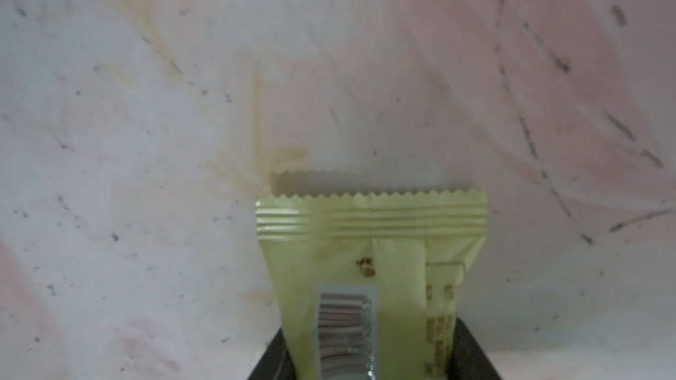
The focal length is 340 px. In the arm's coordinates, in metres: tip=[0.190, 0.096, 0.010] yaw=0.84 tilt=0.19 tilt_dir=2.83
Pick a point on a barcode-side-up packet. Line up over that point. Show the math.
Barcode-side-up packet: at (368, 258)
Where the gripper would land: (370, 340)
Error right in the picture ≈ 0.001 m
Error up in the picture ≈ 0.035 m
Picture right, in the arm's axes = (cos(yaw), sin(yaw)) = (cos(0.84), sin(0.84)) = (0.667, 0.745)
Picture up, in the arm's axes = (-sin(yaw), cos(yaw)) = (-0.745, 0.667)
Move = error right × picture right + error up × picture up = 0.001 × (0.667, 0.745) + 0.035 × (-0.745, 0.667) = (-0.025, 0.024) m
Target = tip + move = (0.190, 0.096) + (-0.025, 0.024) = (0.165, 0.120) m
Distance to move = √((-0.025)² + 0.024²) = 0.035 m
Lined up before the move (within 0.02 m)? 0.035 ≥ 0.02, so no
